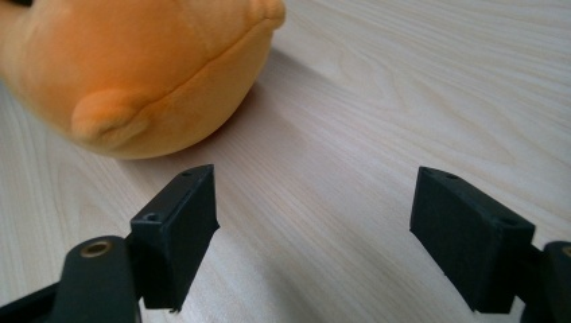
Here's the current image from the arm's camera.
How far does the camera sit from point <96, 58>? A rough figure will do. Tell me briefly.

Maybe 11 centimeters.

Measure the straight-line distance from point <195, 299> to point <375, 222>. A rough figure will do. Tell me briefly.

~8 centimeters

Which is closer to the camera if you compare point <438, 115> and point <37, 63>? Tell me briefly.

It's point <37, 63>.

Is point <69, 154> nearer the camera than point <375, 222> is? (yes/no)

no

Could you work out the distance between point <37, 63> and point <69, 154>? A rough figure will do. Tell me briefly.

About 9 centimeters.

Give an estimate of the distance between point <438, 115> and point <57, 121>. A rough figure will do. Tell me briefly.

Just about 18 centimeters.

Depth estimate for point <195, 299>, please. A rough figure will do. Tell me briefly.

Estimated at 12 centimeters.

